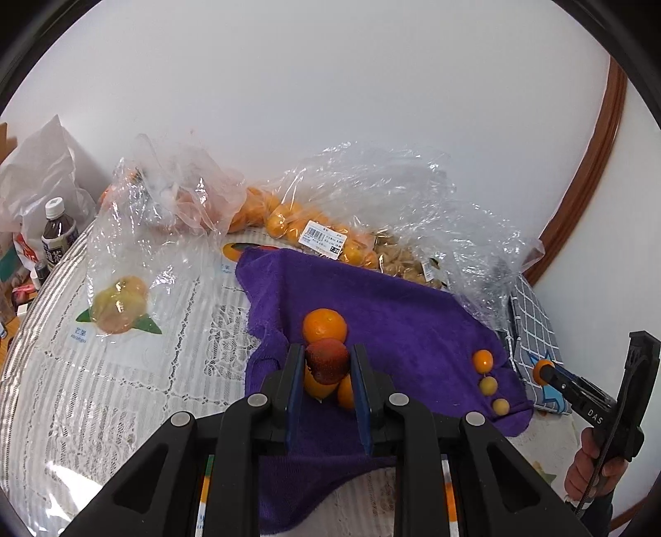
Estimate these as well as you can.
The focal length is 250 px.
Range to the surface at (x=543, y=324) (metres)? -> 0.42 m
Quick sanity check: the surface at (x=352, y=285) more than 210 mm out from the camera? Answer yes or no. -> Yes
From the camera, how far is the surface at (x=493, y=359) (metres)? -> 0.28 m
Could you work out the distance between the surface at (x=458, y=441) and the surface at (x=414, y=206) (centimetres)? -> 38 cm
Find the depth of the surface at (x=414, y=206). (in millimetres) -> 380 mm
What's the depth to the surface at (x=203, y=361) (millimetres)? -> 181 mm
